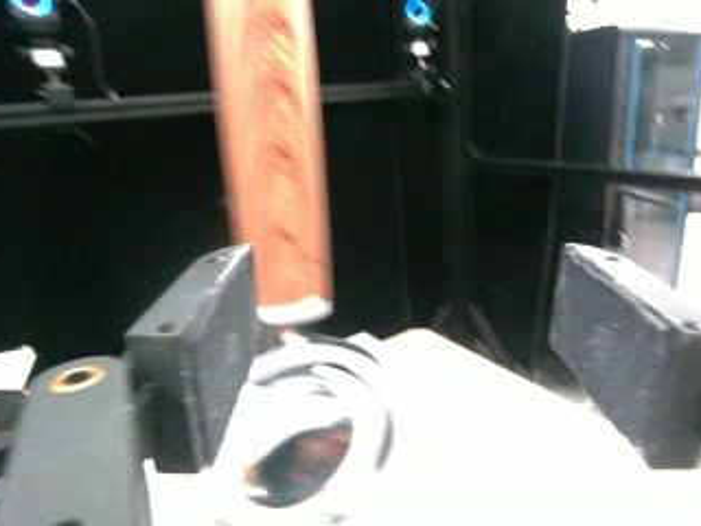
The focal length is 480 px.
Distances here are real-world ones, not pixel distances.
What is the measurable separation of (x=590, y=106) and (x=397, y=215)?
1.883 ft

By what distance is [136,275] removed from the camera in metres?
1.089

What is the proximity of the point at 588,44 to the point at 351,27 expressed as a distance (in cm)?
57.1

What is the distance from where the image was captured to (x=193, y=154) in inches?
42.59

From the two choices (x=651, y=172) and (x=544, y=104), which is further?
(x=544, y=104)

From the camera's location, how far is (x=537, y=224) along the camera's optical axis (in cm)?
126.8

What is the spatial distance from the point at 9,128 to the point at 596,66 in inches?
48.70

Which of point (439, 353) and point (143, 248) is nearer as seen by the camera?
point (439, 353)

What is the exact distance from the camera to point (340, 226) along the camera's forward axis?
1296 millimetres

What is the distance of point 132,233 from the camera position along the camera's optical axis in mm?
1062

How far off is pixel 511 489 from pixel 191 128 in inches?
37.72

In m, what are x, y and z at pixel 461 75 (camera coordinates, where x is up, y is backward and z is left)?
(0.473, -1.182, -0.281)

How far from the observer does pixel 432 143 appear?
1274 mm

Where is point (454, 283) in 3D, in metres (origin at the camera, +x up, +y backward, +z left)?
(-0.060, -1.375, -0.306)

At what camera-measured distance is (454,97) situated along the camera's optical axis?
3.899 ft

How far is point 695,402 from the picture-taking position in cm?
6.8

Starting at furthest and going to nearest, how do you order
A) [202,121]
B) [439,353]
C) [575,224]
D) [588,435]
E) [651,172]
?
1. [575,224]
2. [202,121]
3. [651,172]
4. [439,353]
5. [588,435]
